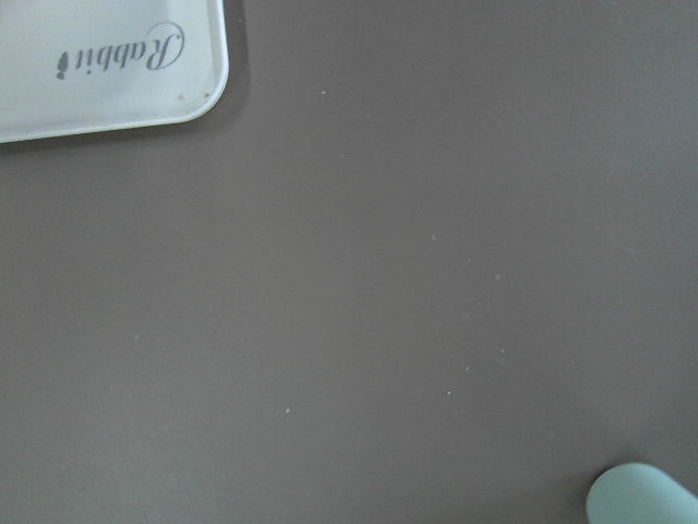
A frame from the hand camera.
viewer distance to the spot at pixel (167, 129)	13 inches
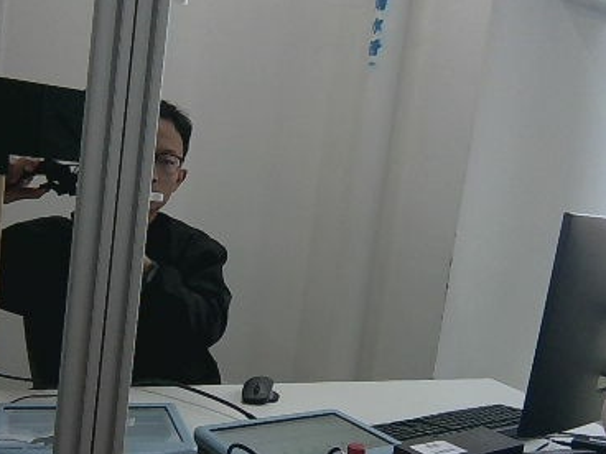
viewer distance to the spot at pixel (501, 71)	100 inches
